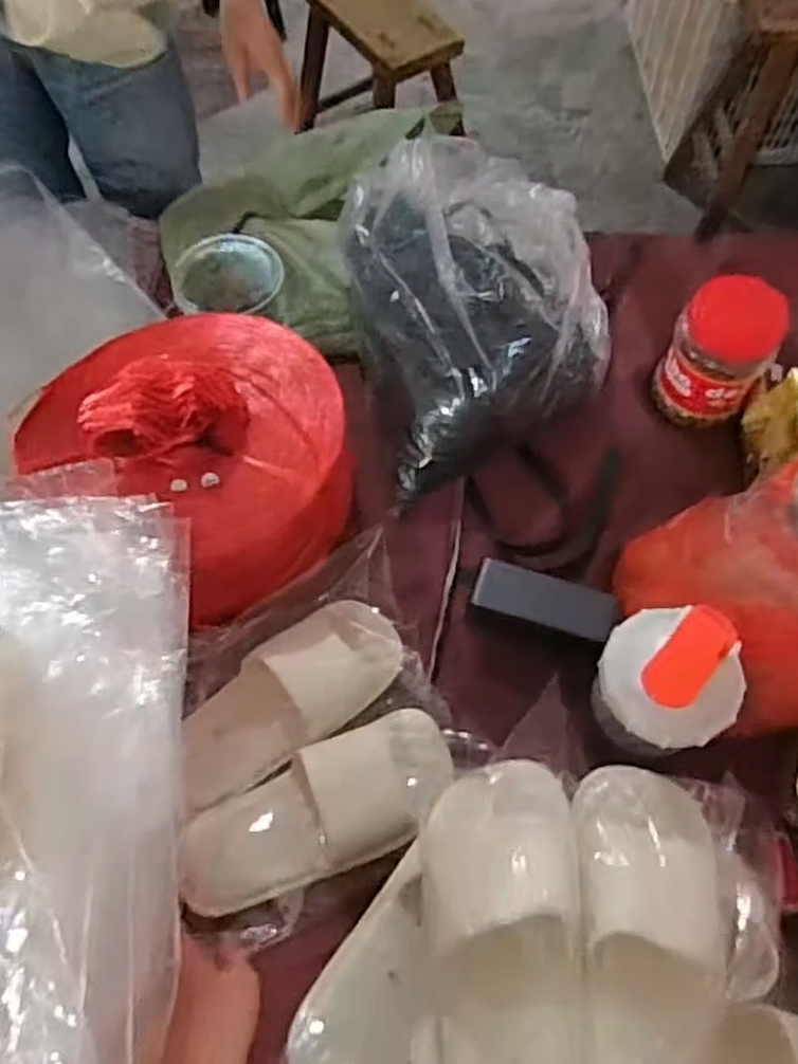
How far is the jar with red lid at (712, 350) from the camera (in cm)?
81.3
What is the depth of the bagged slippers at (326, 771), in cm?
67.9
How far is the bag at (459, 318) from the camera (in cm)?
82.2
